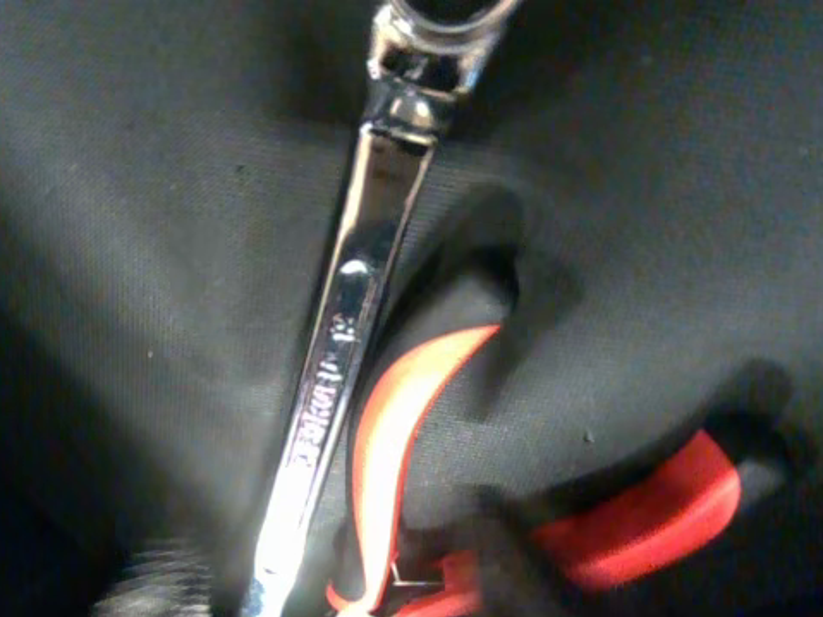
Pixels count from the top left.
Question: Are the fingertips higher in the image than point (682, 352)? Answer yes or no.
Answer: No

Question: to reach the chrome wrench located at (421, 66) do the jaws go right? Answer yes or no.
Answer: Yes

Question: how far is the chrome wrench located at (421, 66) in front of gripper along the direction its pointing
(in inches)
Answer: Approximately 0.5 inches

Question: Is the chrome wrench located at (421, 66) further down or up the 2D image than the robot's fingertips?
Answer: Up

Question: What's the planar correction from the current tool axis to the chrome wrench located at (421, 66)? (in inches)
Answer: Right by 0.5 inches; up by 2.7 inches

